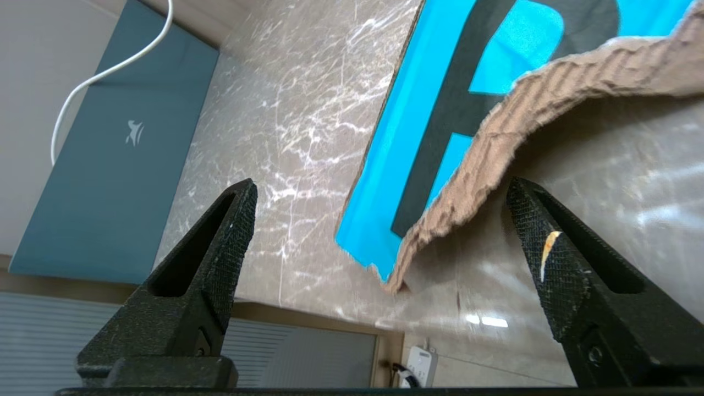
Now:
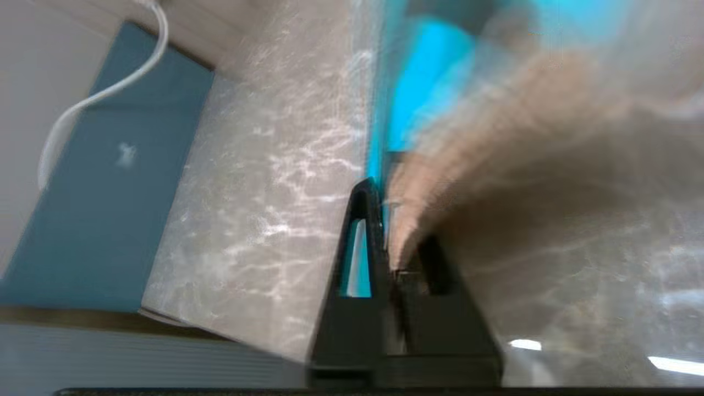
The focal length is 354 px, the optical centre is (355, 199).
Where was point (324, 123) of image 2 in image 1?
[329, 91]
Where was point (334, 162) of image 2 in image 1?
[339, 126]
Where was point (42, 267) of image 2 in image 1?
[55, 240]
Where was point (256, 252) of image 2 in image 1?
[263, 216]
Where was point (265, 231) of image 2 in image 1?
[271, 196]
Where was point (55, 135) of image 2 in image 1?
[64, 113]
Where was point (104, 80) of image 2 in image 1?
[109, 59]
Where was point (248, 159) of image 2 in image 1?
[254, 131]
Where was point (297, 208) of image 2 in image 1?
[303, 172]
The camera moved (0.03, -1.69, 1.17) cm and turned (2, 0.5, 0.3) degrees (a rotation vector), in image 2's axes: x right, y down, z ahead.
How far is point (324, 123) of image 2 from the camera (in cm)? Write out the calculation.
Same point in image 1: (329, 91)
Lens distortion: small
Without the rotation = (329, 91) rotated by (-2, -0.5, -0.3) degrees = (326, 104)
Shift in y = 104 − 123 = -19 px
Pixels from centre = 104 − 199 = -95 px
Depth = (focal length × move down − pixels from centre × move ahead) / shift = (354 × (-1.69) − (-95) × 1.17) / (-19) = (-598.26 − (-111.15)) / (-19) = -487.11 / (-19) = 25.6 cm
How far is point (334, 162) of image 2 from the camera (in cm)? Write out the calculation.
Same point in image 1: (339, 126)
Lens distortion: small
Without the rotation = (339, 126) rotated by (-2, -0.5, -0.3) degrees = (336, 139)
Shift in y = 139 − 162 = -23 px
Pixels from centre = 139 − 199 = -60 px
Depth = (focal length × move down − pixels from centre × move ahead) / shift = (354 × (-1.69) − (-60) × 1.17) / (-23) = (-598.26 − (-70.2)) / (-23) = -528.06 / (-23) = 23.0 cm
